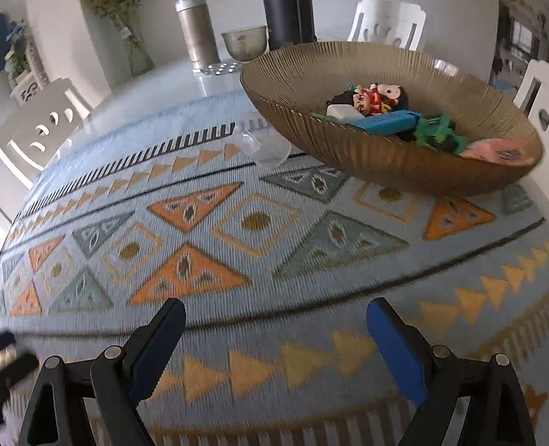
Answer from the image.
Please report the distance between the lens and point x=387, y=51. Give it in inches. 9.1 inches.
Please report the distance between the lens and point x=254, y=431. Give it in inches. 3.3 inches.
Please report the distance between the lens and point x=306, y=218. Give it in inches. 6.3 inches.
